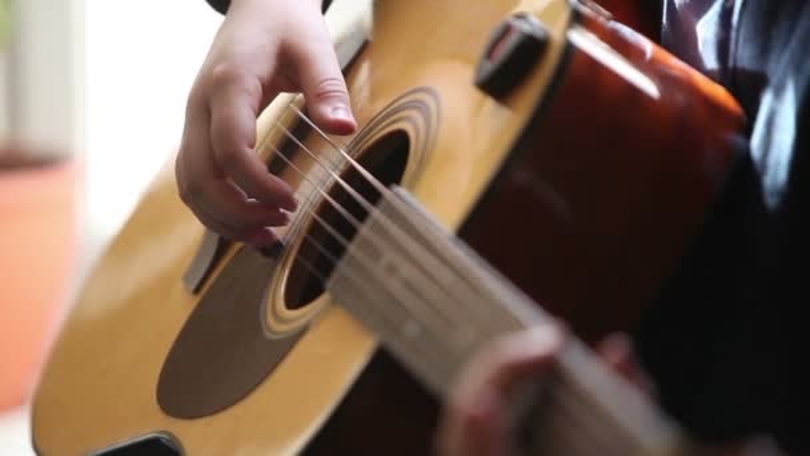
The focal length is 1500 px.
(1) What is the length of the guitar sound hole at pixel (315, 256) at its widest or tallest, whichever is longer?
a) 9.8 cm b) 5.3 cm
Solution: a
